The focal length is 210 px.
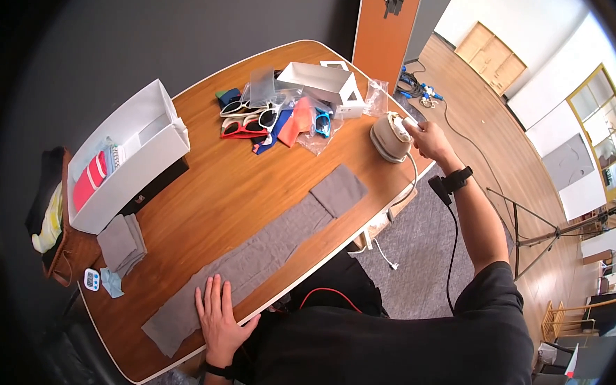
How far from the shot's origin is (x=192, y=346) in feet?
1.141

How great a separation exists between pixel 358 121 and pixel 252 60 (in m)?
0.477

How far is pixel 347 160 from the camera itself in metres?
0.555

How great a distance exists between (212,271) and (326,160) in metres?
0.393

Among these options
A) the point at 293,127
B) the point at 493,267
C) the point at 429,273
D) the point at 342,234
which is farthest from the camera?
the point at 429,273

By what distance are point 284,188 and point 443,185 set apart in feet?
1.212

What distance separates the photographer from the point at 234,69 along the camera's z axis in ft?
2.175

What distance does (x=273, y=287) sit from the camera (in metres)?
0.434

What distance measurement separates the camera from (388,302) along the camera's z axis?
3.369ft

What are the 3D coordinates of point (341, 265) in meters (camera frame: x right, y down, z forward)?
(0.097, 0.217, 0.604)

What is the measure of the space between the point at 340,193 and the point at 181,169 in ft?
1.418

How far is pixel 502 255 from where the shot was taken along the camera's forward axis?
26.0cm

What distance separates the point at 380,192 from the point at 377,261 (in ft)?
2.354

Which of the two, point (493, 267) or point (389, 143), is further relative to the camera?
point (389, 143)

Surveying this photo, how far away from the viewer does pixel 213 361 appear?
0.312 m

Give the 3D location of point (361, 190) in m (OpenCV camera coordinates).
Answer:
(0.133, -0.006, 0.527)

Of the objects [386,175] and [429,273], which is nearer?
[386,175]

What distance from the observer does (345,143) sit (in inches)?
22.55

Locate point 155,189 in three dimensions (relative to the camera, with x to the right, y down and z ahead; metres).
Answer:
(-0.420, -0.013, 0.477)

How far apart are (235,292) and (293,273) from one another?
144 millimetres

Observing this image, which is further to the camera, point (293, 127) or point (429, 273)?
point (429, 273)

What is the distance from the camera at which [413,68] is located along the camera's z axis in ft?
5.655

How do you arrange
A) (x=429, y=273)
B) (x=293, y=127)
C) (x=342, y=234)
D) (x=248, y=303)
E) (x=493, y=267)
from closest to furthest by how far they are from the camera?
(x=493, y=267) < (x=248, y=303) < (x=342, y=234) < (x=293, y=127) < (x=429, y=273)
